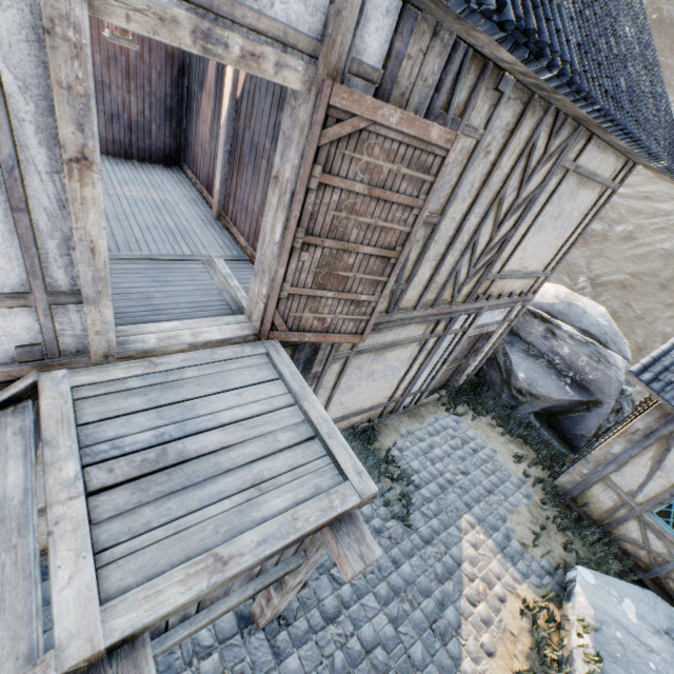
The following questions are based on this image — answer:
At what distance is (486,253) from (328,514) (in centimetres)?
430

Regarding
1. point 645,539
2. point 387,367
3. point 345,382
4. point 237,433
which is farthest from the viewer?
point 645,539

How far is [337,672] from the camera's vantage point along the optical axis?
13.0 ft

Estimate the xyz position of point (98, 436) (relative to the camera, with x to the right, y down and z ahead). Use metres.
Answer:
(-1.56, 0.65, 2.20)

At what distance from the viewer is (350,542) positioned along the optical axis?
232cm

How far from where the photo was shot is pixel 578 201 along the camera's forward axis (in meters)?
5.58

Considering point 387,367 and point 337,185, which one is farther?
point 387,367

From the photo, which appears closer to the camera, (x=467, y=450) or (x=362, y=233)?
(x=362, y=233)

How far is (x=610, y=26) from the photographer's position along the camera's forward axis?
12.9 feet

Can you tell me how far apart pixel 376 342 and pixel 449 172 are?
2.41m

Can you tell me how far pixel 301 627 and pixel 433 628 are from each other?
1.86m

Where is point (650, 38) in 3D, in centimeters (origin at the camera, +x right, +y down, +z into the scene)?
(571, -544, 614)

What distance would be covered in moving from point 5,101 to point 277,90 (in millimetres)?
2877

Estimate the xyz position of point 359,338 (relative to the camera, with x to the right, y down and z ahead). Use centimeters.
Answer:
(26, 2, 384)

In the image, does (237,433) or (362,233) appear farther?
(362,233)

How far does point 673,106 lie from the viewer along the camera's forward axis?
60.1 m

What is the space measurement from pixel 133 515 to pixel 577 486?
811 centimetres

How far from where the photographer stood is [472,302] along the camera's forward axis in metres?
5.84

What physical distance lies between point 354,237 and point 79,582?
281 centimetres

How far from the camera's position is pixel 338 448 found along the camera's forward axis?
8.79 ft

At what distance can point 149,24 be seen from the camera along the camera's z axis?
1639mm

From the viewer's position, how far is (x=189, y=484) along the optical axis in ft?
7.04

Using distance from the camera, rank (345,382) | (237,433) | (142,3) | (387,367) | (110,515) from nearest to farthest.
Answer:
1. (142,3)
2. (110,515)
3. (237,433)
4. (345,382)
5. (387,367)
